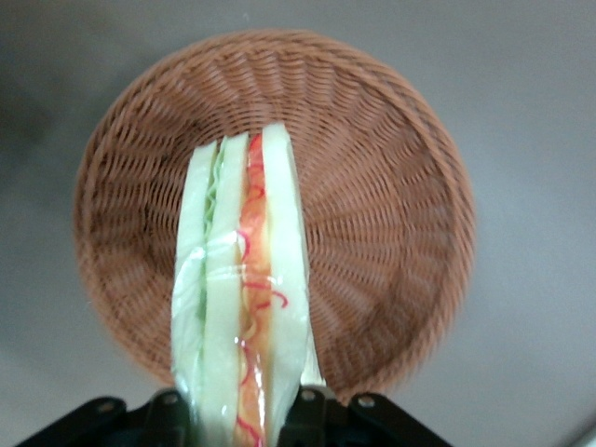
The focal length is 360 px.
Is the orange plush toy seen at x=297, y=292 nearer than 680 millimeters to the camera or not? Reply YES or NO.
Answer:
not in the image
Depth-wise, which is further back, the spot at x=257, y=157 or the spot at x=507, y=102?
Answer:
spot at x=507, y=102
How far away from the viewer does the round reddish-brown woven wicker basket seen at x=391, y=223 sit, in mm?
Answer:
301
